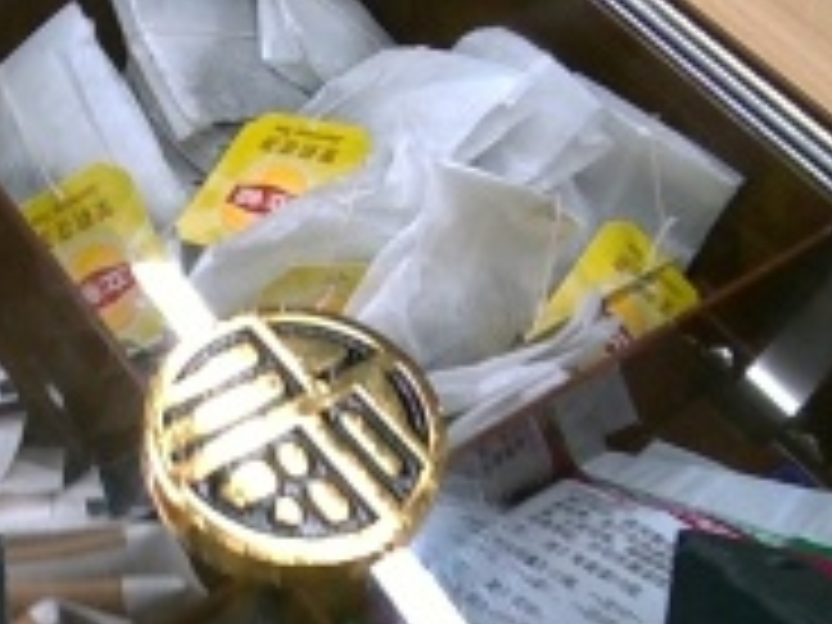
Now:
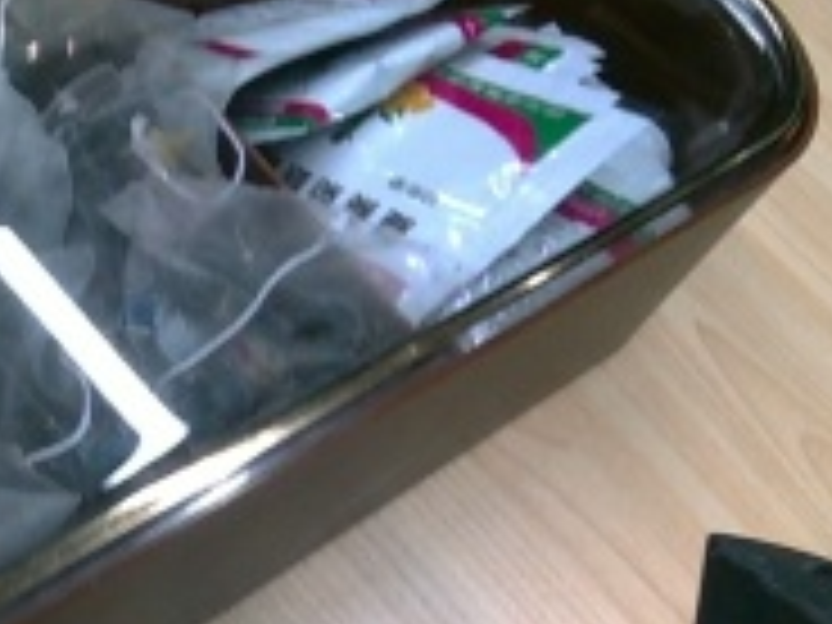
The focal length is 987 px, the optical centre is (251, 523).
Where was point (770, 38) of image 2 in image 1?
out of view
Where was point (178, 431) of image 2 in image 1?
out of view
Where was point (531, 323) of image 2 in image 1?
out of view
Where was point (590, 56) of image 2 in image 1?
out of view
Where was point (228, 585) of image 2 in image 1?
out of view
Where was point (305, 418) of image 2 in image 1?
out of view
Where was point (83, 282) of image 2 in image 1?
out of view
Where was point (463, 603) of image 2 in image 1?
out of view
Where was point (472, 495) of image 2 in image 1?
out of view
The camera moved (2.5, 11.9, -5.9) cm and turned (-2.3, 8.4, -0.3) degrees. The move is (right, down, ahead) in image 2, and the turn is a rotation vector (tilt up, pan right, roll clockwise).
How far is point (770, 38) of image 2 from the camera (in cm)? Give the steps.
Match in image 1: out of view, so can't triangulate
Estimated depth ≈ 21.1 cm
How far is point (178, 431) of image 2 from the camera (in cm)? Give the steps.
Match in image 1: out of view, so can't triangulate
Estimated depth ≈ 15.4 cm
